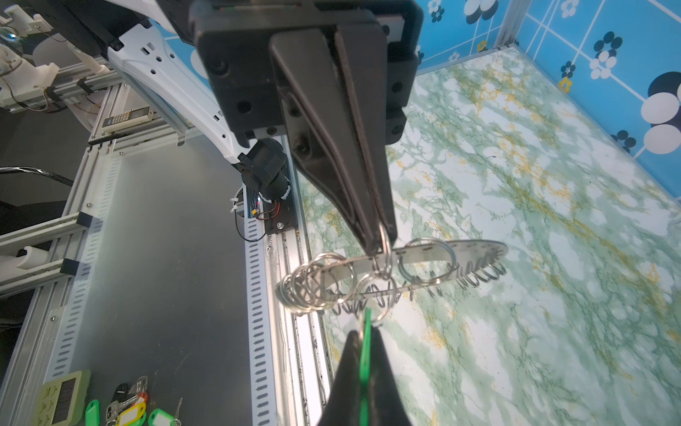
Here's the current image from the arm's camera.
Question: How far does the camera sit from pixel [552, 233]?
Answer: 46.3 cm.

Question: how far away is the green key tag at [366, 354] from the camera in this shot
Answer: 7.7 cm.

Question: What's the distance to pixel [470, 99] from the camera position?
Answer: 63.8 cm.

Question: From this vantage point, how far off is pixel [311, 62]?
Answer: 9.1 cm.

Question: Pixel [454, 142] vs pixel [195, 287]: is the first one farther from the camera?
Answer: Yes.

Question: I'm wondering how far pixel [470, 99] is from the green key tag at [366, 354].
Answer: 71.3 cm.

